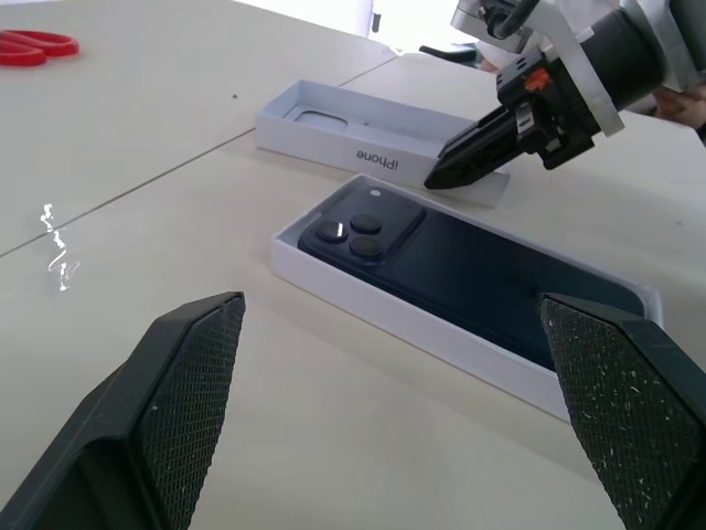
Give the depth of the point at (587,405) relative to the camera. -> 82 mm
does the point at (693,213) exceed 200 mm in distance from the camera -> Yep
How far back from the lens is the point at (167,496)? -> 64 mm
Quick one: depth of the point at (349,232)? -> 212 mm
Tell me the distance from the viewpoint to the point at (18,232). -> 208 mm
